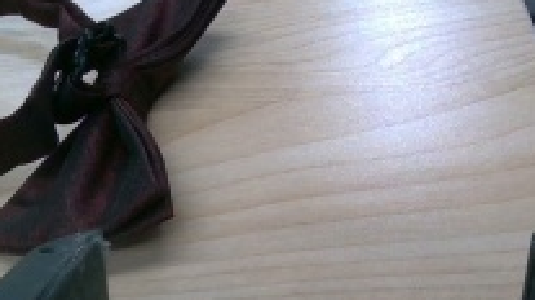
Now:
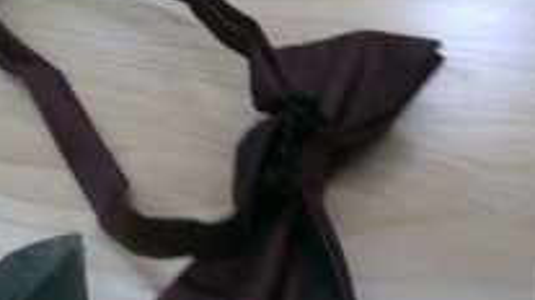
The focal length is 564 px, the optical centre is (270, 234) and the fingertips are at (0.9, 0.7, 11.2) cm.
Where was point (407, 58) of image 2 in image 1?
out of view
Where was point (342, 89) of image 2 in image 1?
[146, 26]
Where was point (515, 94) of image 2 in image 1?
[314, 10]
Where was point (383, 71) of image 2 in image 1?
[179, 4]
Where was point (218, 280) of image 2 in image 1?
[47, 193]
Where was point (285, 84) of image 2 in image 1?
[84, 23]
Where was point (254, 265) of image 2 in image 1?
[73, 163]
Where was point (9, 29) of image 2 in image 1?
out of view
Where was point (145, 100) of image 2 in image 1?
out of view
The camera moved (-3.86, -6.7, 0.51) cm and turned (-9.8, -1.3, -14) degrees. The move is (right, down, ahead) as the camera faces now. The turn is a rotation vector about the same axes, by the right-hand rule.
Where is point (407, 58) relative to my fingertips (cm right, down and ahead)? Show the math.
In image 1: out of view, so can't triangulate
Estimated depth ≈ 17.6 cm
Right of the camera = (x - centre x) × depth / focal length = (407 - 270) × 17.6 / 564 = 4.3 cm
Down from the camera = (y - centre y) × depth / focal length = (58 - 234) × 17.6 / 564 = -5.5 cm
Offset = (right, down, depth) - fingertips = (4.3, -5.5, 17.6) - (0.9, 0.7, 11.2) = (3.4, -6.2, 6.4) cm
If I closed now, would that point be between the fingertips? no
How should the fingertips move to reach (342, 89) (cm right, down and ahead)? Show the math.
In image 1: (146, 26)
Lens distortion: small
Without the rotation = (146, 26) rotated by (9.8, 1.3, 14) degrees = (220, -116)
Shift in y = -116 - 89 = -205 px
Pixels from centre = -116 - 234 = -350 px
Depth = (focal length × move down - pixels from centre × move ahead) / shift = (564 × (-6.7) - (-350) × 0.51) / (-205) = (-3778.8 - (-178.5)) / (-205) = -3600.3 / (-205) = 17.6 cm
Right of the camera = (x - centre x) × depth / focal length = (342 - 270) × 17.6 / 564 = 2.2 cm
Down from the camera = (y - centre y) × depth / focal length = (89 - 234) × 17.6 / 564 = -4.5 cm
Offset = (right, down, depth) - fingertips = (2.2, -4.5, 17.6) - (0.9, 0.7, 11.2) = (1.3, -5.2, 6.4) cm
If I closed now, would that point be between the fingertips? no
